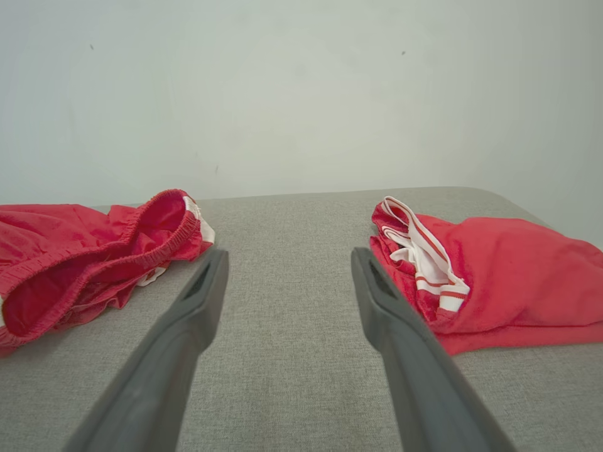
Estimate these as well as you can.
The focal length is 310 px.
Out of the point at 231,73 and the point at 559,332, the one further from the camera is the point at 231,73.
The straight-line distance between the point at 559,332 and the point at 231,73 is 58.7 centimeters.
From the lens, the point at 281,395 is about 19.9 centimeters away.
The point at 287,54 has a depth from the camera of 55.1 centimeters.
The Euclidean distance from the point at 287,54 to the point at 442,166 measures 39.0 centimeters.
